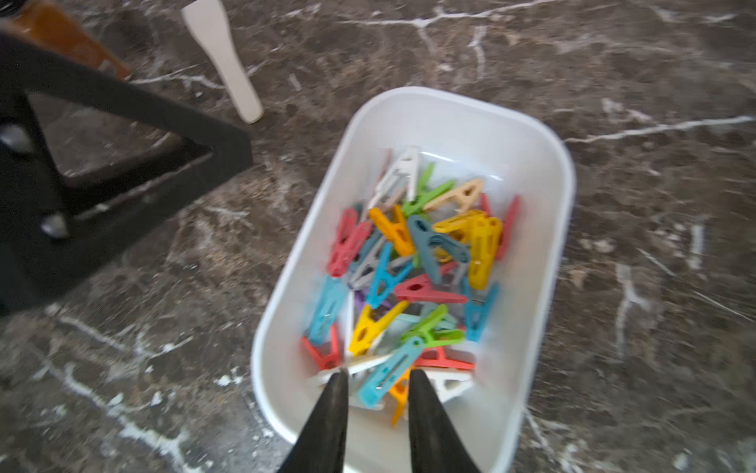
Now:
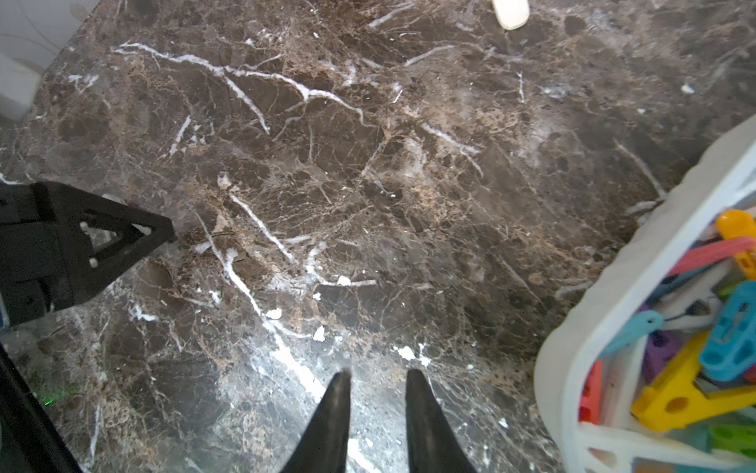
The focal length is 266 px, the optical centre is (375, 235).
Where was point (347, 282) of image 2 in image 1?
[171, 346]
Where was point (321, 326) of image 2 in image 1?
[157, 391]
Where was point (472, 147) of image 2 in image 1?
[242, 212]
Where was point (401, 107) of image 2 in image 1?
hidden
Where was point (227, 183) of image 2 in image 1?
[55, 309]
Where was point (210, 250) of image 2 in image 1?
[48, 372]
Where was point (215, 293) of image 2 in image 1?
[59, 408]
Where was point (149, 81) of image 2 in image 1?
out of view
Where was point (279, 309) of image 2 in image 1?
[119, 394]
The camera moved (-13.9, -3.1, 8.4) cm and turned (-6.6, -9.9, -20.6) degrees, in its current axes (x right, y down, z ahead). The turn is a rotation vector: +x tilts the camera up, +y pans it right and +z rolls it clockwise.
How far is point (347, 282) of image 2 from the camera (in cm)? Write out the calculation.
Match in image 1: (171, 346)
Lens distortion: small
Without the rotation = (171, 346) rotated by (6.6, 9.9, 20.6) degrees = (222, 242)
Parallax in x = 222 − 347 = -125 px
Pixels from centre = 222 − 375 = -153 px
Depth = (focal length × move right − pixels from centre × move ahead) / parallax = (266 × (-13.9) − (-153) × 8.4) / (-125) = (-3697.4 − (-1285.2)) / (-125) = -2412.2 / (-125) = 19.3 cm
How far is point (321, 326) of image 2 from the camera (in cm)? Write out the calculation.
Match in image 1: (157, 391)
Lens distortion: small, but non-square pixels can throw off triangulation
Estimated depth ≈ 19.3 cm
